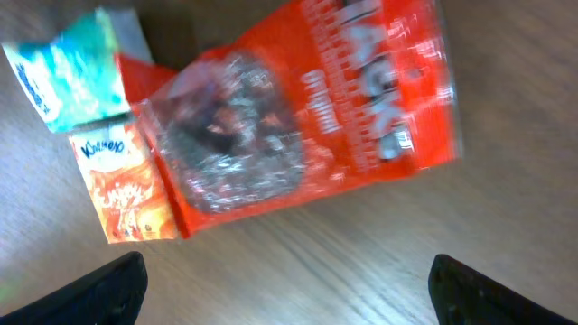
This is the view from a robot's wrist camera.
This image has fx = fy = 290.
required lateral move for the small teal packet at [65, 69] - left
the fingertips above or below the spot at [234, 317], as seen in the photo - above
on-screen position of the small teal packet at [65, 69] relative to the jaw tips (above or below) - above
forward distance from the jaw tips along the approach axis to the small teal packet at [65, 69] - 8.9 cm
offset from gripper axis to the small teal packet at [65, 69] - left 11.9 cm / up 5.2 cm
